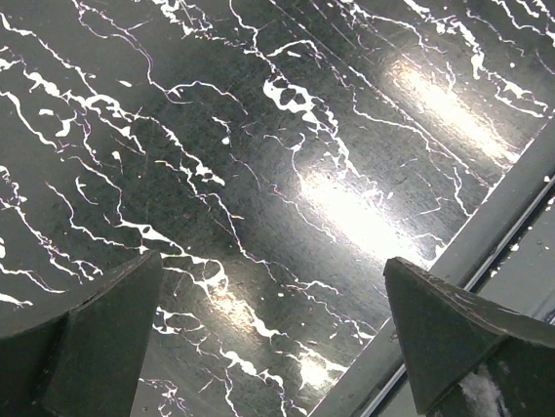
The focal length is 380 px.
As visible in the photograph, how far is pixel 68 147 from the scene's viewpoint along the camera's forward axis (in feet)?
1.019

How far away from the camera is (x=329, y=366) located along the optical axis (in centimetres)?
30.8

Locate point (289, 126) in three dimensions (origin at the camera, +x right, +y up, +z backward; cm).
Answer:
(1.0, 6.7, -31.3)

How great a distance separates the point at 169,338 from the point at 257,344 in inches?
2.81

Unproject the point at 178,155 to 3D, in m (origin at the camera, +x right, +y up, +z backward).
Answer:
(-0.081, 0.043, -0.311)

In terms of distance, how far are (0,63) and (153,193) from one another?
0.166 meters

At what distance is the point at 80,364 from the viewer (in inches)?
3.36

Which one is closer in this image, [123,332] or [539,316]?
[123,332]

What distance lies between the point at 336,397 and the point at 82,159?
28.4 centimetres

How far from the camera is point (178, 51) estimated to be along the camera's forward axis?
1.028ft

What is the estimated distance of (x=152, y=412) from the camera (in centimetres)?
30.6

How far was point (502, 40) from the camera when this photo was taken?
0.316 meters

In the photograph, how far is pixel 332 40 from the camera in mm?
315

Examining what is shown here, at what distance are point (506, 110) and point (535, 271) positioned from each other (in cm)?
13.5

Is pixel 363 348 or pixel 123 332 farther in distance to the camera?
pixel 363 348

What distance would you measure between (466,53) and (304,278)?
9.14 inches

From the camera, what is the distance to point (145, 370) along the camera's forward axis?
306 millimetres

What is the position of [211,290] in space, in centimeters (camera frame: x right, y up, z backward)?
(-5.4, -6.7, -30.9)

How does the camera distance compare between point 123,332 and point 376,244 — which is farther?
point 376,244

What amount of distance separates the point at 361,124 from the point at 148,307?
0.238 meters

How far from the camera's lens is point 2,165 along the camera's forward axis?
12.19 inches
